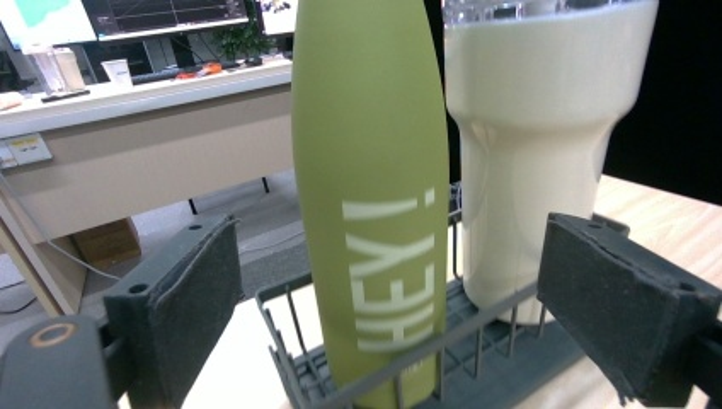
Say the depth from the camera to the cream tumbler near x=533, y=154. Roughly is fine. About 191 mm.
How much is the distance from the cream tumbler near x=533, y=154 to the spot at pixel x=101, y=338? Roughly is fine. Around 192 mm.
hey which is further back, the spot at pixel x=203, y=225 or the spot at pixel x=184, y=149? I'd go with the spot at pixel x=184, y=149.
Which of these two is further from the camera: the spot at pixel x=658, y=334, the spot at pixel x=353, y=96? The spot at pixel x=353, y=96, I'd say.
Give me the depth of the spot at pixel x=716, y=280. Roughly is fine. About 335 mm.
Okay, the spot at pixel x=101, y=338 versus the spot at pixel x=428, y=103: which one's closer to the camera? Looks like the spot at pixel x=101, y=338.
